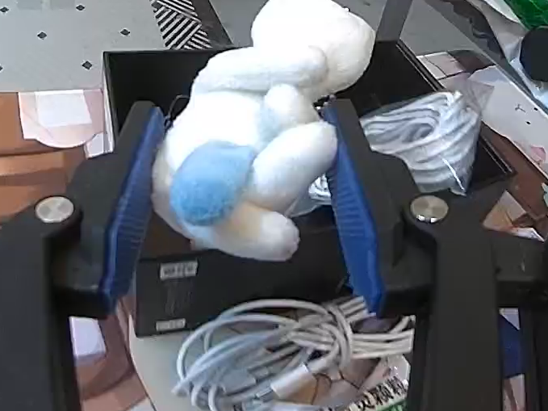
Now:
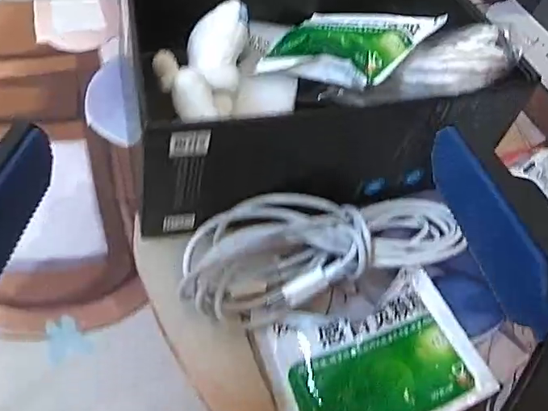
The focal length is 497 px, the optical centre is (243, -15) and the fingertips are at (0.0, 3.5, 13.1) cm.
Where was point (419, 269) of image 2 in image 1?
[399, 356]
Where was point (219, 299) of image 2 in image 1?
[213, 394]
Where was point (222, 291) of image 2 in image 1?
[215, 387]
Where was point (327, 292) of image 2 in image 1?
[313, 382]
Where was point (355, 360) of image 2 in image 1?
out of view
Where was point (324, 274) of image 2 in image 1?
[309, 370]
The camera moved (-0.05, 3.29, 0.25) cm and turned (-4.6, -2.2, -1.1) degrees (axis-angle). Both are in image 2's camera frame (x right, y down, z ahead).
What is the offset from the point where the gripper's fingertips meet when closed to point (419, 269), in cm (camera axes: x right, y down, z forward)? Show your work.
Same point in image 1: (399, 356)
Lens distortion: too large to triangulate
Depth by eye ≈ 17.2 cm
Right of the camera ≈ 7.3 cm
Down from the camera ≈ 11.8 cm
Offset = (right, down, depth) − fingertips = (7.3, 11.8, 17.2) − (0.0, 3.5, 13.1) = (7.3, 8.3, 4.1) cm
If I closed now, would that point be between the fingertips? no
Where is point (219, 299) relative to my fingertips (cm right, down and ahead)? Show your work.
Same point in image 1: (213, 394)
Lens distortion: too large to triangulate
Depth by eye ≈ 14.9 cm
Right of the camera ≈ -0.8 cm
Down from the camera ≈ 11.0 cm
Offset = (right, down, depth) − fingertips = (-0.8, 11.0, 14.9) − (0.0, 3.5, 13.1) = (-0.8, 7.5, 1.8) cm
If I closed now, would that point be between the fingertips? no
